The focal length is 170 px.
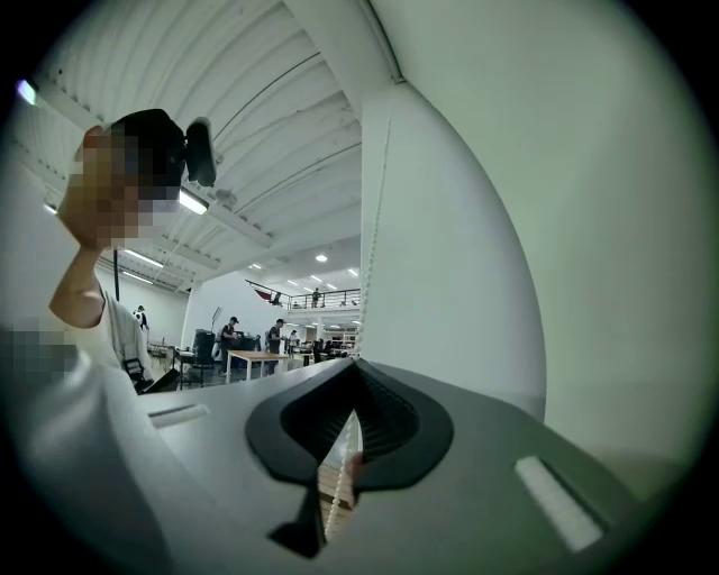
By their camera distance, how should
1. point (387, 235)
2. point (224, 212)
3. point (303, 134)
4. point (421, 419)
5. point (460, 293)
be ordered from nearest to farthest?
1. point (421, 419)
2. point (460, 293)
3. point (387, 235)
4. point (303, 134)
5. point (224, 212)

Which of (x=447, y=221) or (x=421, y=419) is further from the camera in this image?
(x=447, y=221)

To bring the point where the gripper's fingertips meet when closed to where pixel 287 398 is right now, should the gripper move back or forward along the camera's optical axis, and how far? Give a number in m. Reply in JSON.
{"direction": "back", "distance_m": 0.044}

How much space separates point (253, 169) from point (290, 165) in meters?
0.343

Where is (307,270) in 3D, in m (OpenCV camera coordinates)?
(-1.217, -0.280, 3.760)

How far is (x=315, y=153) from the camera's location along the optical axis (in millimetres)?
1080

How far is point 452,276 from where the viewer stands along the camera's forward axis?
18.5cm

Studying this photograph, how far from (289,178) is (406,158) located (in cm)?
139.7

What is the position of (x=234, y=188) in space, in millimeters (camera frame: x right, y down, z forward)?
(-1217, -909, 1285)

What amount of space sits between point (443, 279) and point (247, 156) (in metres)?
1.648

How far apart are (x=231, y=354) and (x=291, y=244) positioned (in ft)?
7.504

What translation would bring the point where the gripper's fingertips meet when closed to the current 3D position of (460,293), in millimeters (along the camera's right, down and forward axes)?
(120, -40, 70)

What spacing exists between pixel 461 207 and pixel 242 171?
1.728m

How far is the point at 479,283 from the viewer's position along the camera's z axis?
16.8cm

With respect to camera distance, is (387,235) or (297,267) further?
(297,267)

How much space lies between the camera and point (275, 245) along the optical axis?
6.659 feet

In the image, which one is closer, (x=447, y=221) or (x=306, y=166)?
(x=447, y=221)

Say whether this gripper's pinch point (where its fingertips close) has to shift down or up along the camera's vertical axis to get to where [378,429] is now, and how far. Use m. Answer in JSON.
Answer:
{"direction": "down", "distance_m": 0.030}

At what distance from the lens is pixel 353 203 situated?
1.581m

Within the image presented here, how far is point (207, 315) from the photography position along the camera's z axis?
9.676ft

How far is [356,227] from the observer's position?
1.669 m

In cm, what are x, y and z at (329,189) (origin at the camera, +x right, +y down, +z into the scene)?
(-28.1, -84.9, 141.8)

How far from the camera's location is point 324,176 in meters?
1.290

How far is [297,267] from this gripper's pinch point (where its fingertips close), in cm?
395.6

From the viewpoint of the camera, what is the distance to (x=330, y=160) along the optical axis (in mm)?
1137

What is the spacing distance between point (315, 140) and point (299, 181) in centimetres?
41.6

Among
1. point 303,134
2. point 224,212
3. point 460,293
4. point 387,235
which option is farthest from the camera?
point 224,212
